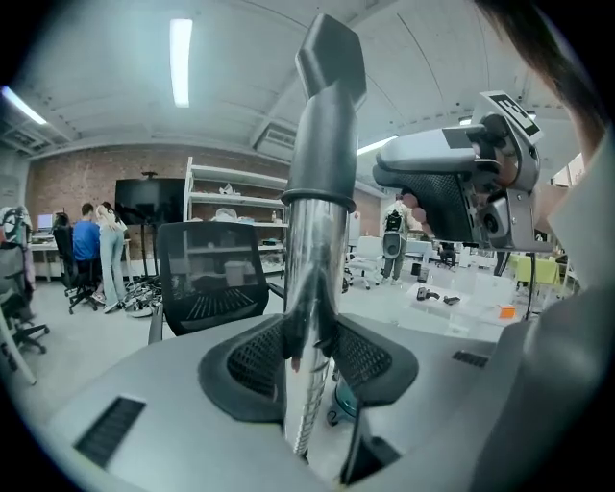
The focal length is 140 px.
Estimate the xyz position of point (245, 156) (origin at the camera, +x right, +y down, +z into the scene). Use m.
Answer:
(-1.359, -1.984, 2.854)

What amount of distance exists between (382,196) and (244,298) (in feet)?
22.688

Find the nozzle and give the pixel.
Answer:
[327,125]

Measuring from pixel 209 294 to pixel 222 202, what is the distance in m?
2.539

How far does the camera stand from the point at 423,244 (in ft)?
9.818

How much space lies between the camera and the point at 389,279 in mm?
2894

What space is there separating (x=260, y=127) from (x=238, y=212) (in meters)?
1.751

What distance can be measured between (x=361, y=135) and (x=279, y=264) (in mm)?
3322

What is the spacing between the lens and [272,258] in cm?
315.2

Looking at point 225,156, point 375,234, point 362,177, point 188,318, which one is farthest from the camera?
point 375,234

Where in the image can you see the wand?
[312,259]

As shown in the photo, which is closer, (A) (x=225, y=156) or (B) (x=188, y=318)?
(B) (x=188, y=318)

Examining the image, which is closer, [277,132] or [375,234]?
[277,132]

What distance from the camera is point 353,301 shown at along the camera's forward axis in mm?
1994

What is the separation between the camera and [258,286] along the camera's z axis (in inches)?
29.04

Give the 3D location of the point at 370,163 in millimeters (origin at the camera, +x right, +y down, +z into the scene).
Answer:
(1959, -2463, 3924)

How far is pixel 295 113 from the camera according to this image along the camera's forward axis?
2.096m

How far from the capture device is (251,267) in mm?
749

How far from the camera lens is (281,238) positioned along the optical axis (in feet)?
11.423
